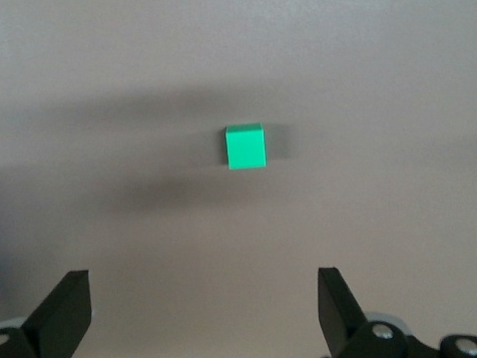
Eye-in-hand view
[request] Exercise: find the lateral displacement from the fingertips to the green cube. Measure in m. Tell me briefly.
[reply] 0.026 m right, more or less.
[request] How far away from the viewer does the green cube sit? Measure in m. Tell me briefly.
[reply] Approximately 0.372 m.
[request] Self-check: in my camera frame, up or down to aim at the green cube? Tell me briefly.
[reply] The gripper should go up.
